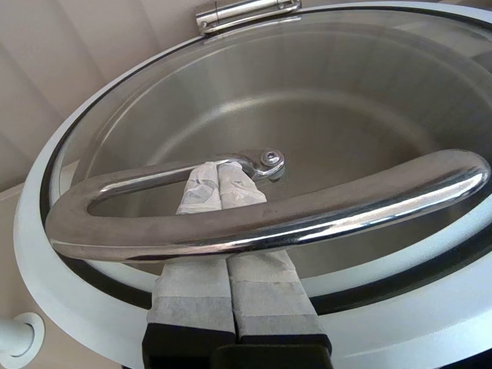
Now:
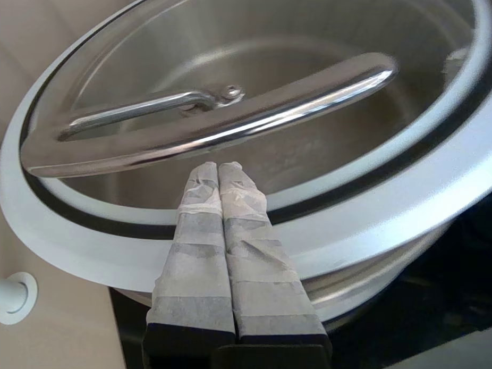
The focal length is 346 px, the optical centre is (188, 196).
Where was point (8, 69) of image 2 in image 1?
[36, 105]
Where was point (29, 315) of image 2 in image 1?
[34, 359]
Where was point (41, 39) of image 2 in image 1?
[70, 78]
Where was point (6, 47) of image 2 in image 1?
[35, 84]
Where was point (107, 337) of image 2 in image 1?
out of view
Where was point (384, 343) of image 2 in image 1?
out of view
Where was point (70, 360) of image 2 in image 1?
out of view
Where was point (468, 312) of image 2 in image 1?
out of view
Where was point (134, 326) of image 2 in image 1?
out of view
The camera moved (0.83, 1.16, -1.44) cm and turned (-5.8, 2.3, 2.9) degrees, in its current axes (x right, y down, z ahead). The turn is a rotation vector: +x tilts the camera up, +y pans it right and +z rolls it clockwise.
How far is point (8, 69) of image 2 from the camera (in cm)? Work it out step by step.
In image 1: (36, 105)
Lens distortion: small
Without the rotation = (36, 105) rotated by (5.8, -2.3, -2.9) degrees = (8, 73)
Shift in y = 73 - 69 = 4 px, too small to triangulate
Depth by eye ~ 43.3 cm
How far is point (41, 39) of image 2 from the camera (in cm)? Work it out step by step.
In image 1: (70, 78)
Lens distortion: small
Without the rotation = (70, 78) rotated by (5.8, -2.3, -2.9) degrees = (42, 42)
Shift in y = 42 - 39 = 3 px, too small to triangulate
Depth by eye ~ 41.8 cm
